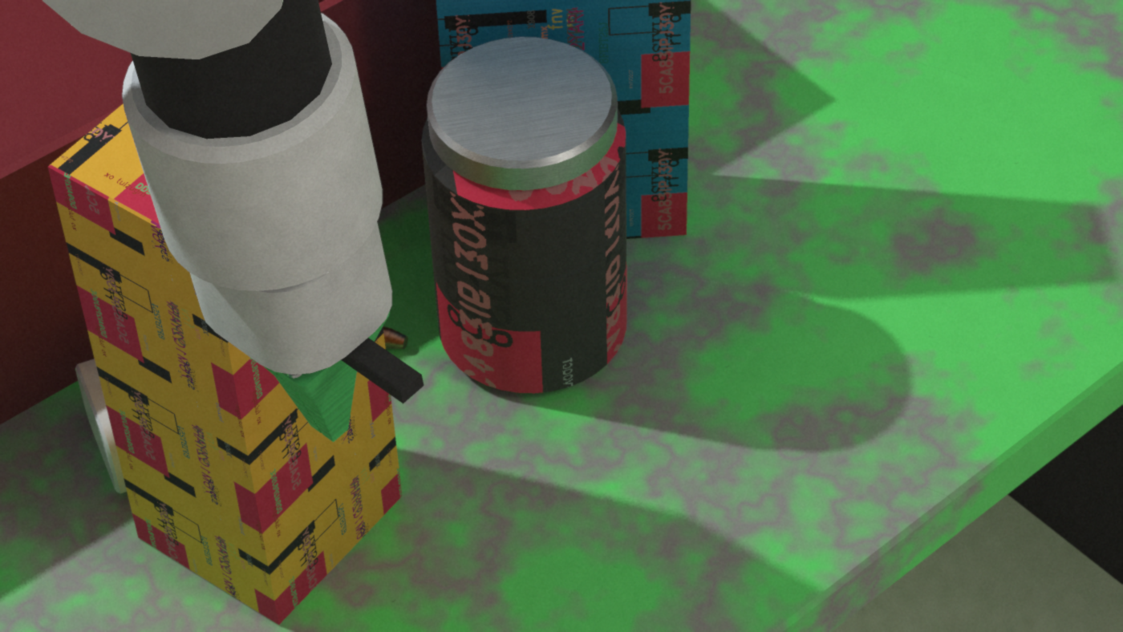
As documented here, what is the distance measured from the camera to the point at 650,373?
3.326 feet

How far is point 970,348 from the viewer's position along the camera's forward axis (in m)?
1.019

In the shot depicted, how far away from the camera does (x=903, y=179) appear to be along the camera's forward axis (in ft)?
3.552

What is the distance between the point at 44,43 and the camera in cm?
114.8

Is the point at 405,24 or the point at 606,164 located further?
the point at 405,24

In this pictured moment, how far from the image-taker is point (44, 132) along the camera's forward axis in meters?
1.110

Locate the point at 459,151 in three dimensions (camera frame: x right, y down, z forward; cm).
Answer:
(-3.7, -5.9, 91.8)

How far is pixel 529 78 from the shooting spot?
0.941 metres

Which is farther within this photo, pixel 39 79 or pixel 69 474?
pixel 39 79

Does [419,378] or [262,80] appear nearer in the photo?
[262,80]

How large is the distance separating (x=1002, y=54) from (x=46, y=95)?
42.3 centimetres

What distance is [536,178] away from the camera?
3.008 ft

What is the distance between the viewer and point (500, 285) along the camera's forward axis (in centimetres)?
95.6

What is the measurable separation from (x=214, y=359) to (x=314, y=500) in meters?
0.102

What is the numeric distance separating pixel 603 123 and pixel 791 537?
17.2cm

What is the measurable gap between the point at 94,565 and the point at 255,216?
33.4cm

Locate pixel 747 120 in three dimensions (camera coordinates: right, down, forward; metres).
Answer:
(0.081, -0.085, 1.109)
